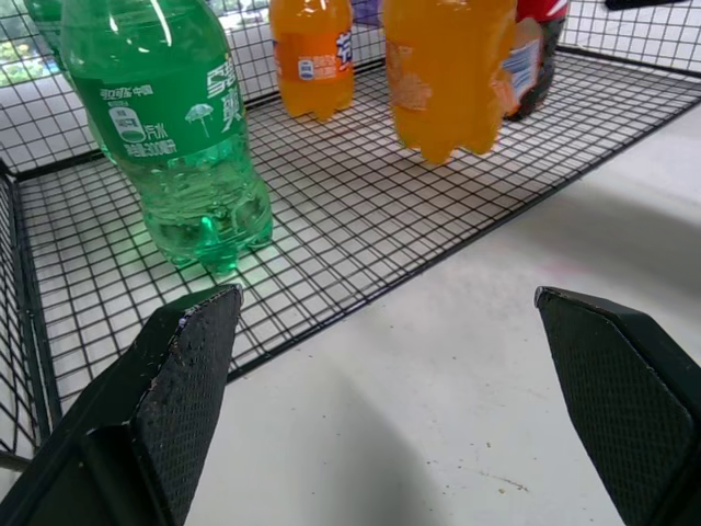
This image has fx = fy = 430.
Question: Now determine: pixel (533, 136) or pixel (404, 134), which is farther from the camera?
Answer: pixel (533, 136)

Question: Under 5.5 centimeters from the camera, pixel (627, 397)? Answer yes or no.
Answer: no

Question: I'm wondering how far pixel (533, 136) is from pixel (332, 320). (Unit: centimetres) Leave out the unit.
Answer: 21.6

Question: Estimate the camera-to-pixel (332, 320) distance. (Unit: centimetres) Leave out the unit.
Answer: 19.6

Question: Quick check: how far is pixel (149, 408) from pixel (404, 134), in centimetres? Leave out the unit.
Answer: 23.6

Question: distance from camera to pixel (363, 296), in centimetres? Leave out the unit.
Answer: 20.6

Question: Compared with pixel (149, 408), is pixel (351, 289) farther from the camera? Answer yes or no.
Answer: yes

